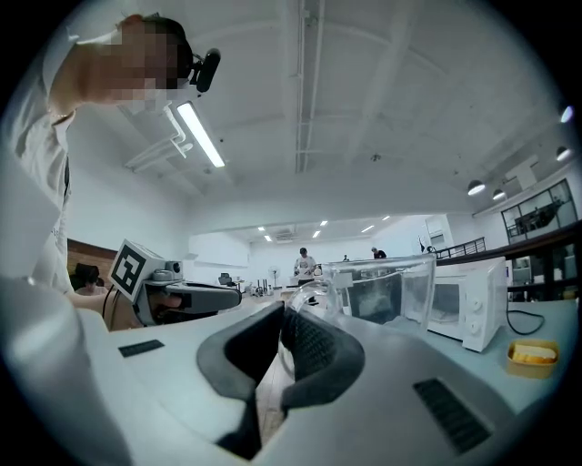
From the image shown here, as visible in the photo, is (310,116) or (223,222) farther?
(223,222)

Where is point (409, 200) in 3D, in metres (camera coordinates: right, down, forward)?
(3.395, -0.921, 3.142)

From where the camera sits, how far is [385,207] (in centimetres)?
314.0

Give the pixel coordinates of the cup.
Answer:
(386, 290)

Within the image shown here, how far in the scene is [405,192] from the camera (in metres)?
3.138

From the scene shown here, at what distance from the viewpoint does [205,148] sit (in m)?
1.622

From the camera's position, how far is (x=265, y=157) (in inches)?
107.33

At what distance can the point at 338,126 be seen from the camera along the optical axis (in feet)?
6.883

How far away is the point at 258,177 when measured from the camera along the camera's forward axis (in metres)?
3.231

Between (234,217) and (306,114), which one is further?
(234,217)

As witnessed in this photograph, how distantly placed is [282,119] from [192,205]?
3003 mm

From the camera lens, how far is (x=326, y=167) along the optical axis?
10.554 ft

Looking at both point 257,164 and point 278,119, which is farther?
point 257,164

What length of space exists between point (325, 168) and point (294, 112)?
1706 millimetres

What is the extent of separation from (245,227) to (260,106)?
2374 mm

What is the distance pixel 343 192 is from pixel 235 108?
2.776 m

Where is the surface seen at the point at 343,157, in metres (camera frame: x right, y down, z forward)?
(1.253, -1.797, 2.896)

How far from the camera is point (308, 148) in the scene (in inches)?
99.40
